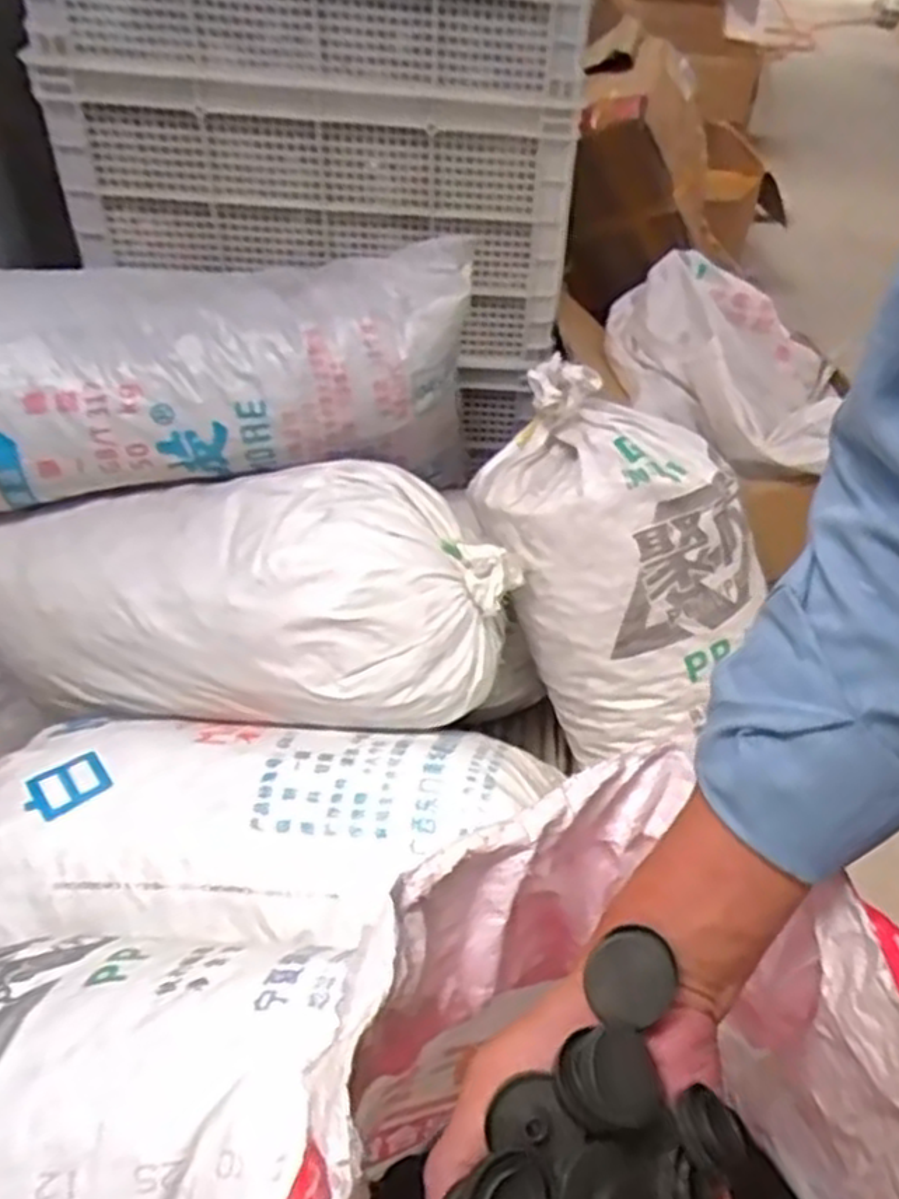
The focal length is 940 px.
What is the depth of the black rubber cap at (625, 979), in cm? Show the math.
Opposite edges: (636, 926), (636, 1032)
True span ≈ 3.9 cm
Span in the image = 1032 − 926 = 106 px
Distance from the camera = focal length × true span ÷ span in the image = 940 × 3.9 ÷ 106 = 34.6 cm
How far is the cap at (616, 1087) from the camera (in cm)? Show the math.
Opposite edges: (599, 1024), (599, 1137)
True span ≈ 3.9 cm
Span in the image = 1137 − 1024 = 113 px
Distance from the camera = focal length × true span ÷ span in the image = 940 × 3.9 ÷ 113 = 32.4 cm
